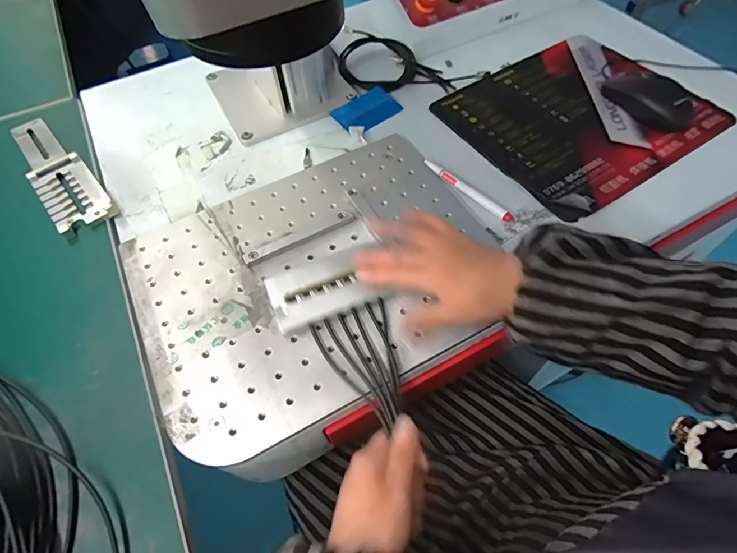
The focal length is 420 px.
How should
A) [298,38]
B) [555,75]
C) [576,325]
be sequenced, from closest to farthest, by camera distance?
[298,38] → [576,325] → [555,75]

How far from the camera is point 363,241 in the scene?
43.1 centimetres

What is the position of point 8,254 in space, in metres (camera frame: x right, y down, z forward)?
(-0.381, -0.023, 0.443)

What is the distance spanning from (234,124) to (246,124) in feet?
0.055

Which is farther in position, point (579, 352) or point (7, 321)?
point (7, 321)

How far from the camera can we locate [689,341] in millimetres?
308

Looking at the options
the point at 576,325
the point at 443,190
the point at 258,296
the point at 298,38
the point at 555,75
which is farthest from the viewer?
the point at 555,75

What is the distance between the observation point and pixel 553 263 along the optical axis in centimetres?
31.9

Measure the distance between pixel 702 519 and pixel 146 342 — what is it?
1.349ft

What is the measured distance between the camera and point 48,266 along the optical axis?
43.9 centimetres

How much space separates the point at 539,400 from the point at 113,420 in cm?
45.8

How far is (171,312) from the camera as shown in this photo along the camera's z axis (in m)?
0.397

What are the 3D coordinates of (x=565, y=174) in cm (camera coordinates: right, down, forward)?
(22.5, -11.7, 47.8)

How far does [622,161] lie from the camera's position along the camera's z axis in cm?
48.3

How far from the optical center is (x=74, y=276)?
0.435 m

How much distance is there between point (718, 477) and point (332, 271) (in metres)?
0.305

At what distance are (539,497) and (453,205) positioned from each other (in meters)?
0.310

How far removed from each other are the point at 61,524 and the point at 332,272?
28.3 centimetres

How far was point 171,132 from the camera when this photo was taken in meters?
0.548

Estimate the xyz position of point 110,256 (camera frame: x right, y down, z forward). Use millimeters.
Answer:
(-276, -21, 447)

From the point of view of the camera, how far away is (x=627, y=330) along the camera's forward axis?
319 millimetres

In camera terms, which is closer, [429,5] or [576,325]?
[576,325]

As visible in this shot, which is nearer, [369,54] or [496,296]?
[496,296]
